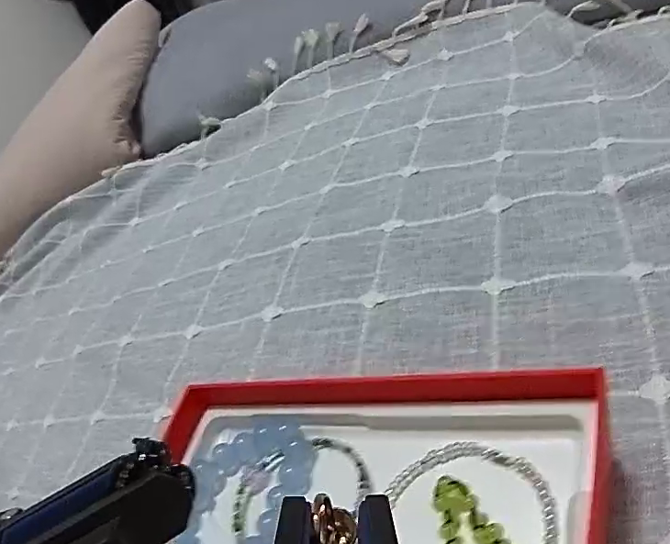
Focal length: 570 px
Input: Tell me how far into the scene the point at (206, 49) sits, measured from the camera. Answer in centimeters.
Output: 79.9 cm
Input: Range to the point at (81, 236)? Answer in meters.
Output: 0.650 m
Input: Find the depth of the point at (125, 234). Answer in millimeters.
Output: 623 mm
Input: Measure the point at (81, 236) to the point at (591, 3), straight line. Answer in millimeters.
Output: 624 mm
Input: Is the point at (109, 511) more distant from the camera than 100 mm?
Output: Yes
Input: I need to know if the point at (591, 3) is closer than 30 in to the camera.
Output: Yes
